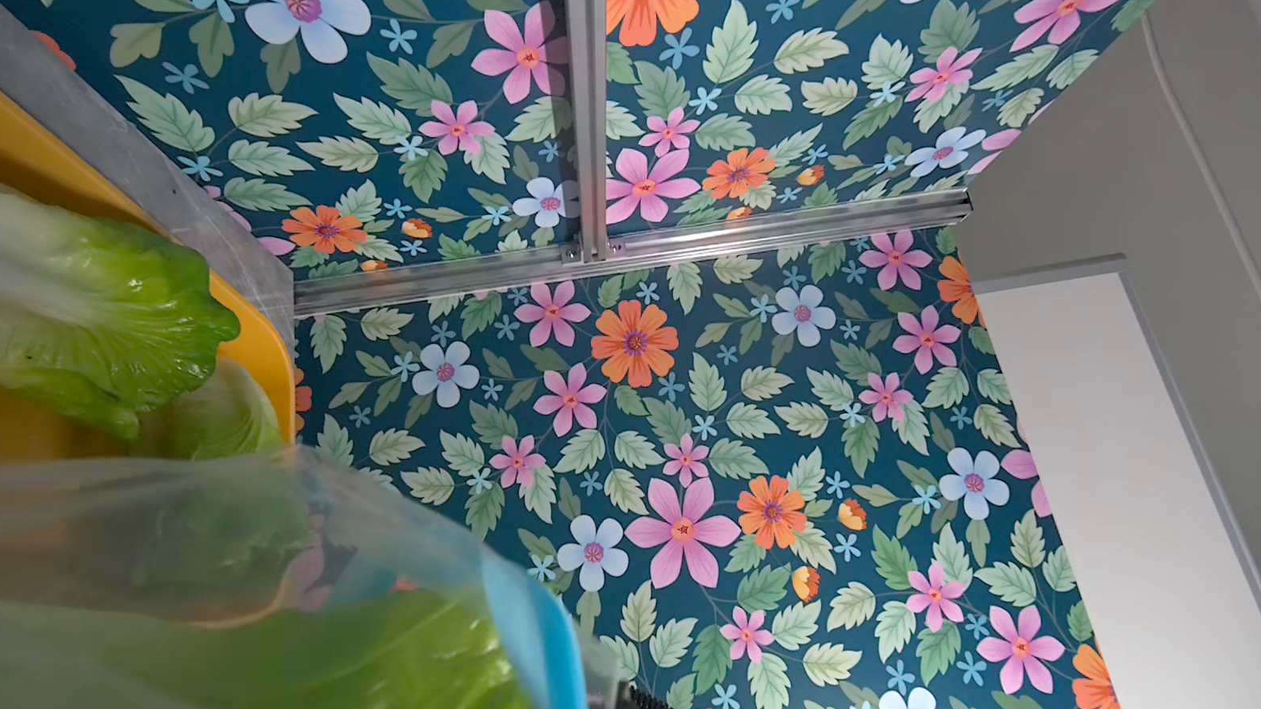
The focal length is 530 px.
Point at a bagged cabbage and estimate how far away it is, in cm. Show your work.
Pixel: (31, 295)
Opposite edges: (0, 383), (67, 211)
Size in the image = sqrt((67 - 0)^2 + (383 - 211)^2) = 185 px
True size ≈ 9.0 cm
Distance from the camera = focal length * true size / size in the image = 530 * 9.0 / 185 = 25.8 cm
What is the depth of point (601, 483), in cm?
70.9
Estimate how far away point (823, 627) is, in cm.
67.5
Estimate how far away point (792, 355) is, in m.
0.756
